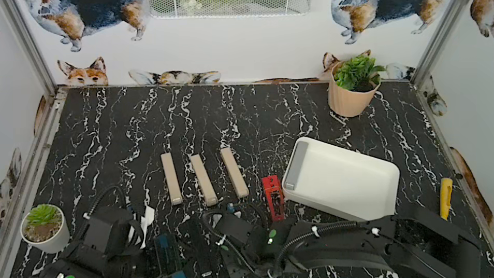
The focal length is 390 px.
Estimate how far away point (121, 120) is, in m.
1.158
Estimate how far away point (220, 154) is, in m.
1.051
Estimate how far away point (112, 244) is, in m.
0.601
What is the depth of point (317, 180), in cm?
102.9
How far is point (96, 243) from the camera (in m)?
0.585
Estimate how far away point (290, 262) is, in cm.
61.4
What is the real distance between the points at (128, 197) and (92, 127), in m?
0.272
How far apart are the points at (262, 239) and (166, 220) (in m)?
0.333
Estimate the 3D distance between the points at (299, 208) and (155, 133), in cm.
45.4
